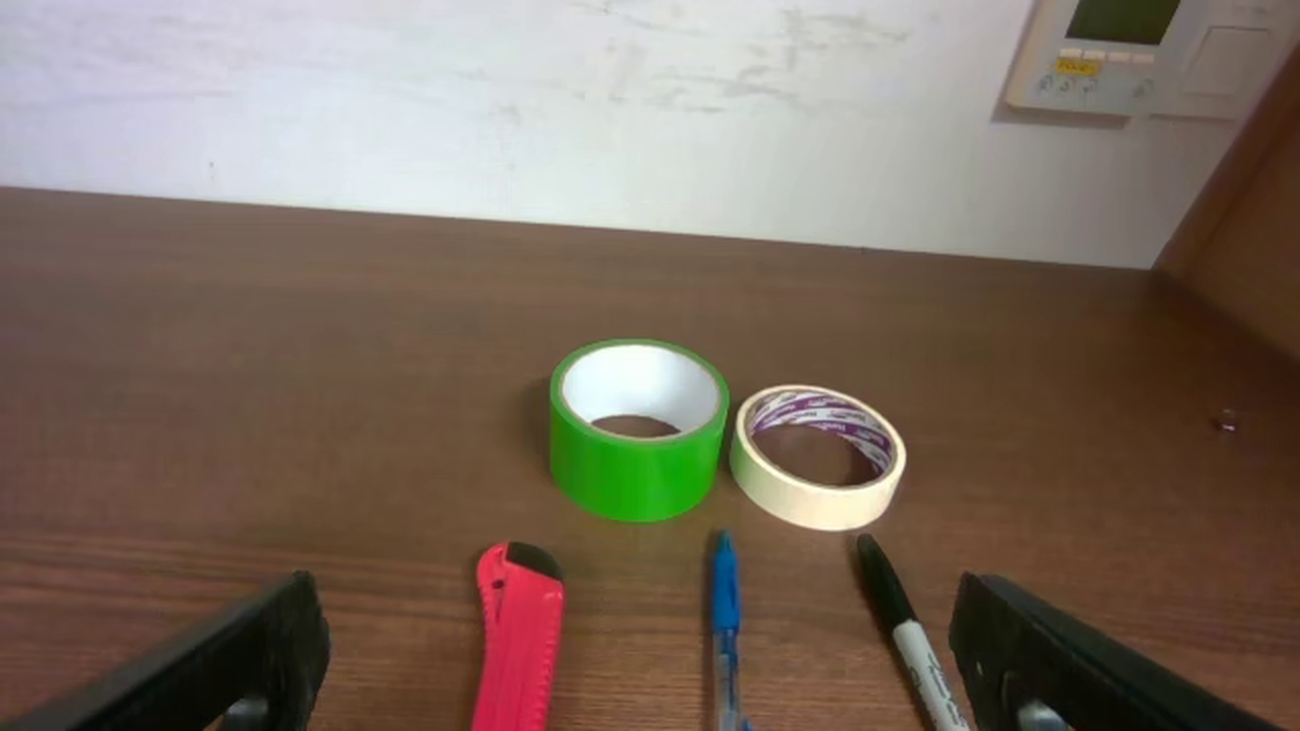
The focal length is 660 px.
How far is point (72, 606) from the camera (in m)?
0.261
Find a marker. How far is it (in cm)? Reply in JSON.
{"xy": [886, 597], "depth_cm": 29.1}
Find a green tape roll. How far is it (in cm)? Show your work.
Pixel: (638, 478)
Edge pixels: (551, 430), (722, 430)
Apparent size = 722 - 551 = 171 px
Physical size ≈ 8.1 cm
Depth = focal length * physical size / apparent size = 660 * 8.1 / 171 = 31.3 cm
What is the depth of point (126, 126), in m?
0.550
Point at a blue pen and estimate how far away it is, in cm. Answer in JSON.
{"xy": [724, 600], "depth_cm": 27.9}
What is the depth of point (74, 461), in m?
0.322
